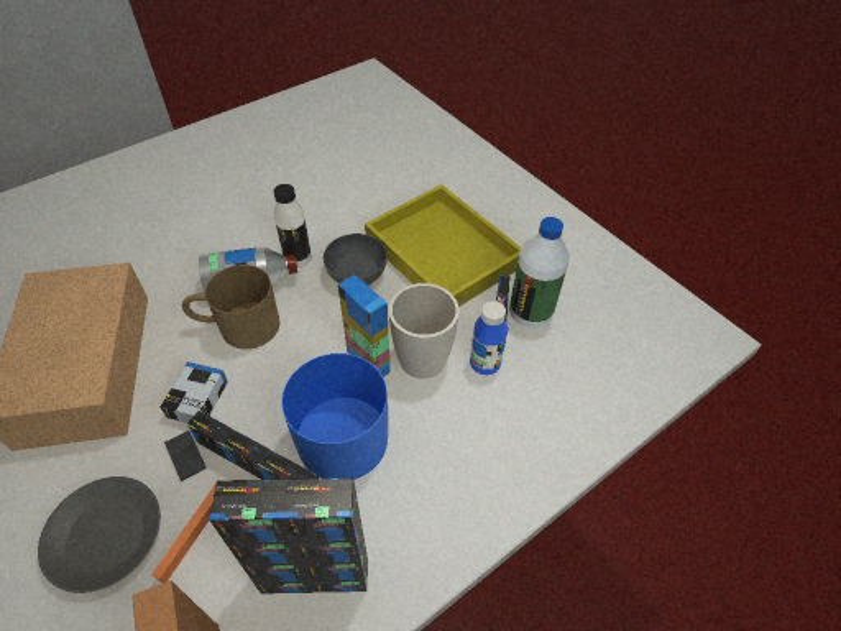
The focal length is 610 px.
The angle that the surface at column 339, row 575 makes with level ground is 90°.
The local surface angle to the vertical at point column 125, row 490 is 58°.
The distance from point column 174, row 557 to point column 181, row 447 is 0.145 m.
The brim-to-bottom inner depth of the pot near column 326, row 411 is 0.099 m.
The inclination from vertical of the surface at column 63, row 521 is 59°.
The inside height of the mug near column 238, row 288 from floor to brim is 0.081 m.
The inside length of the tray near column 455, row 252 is 0.194 m.
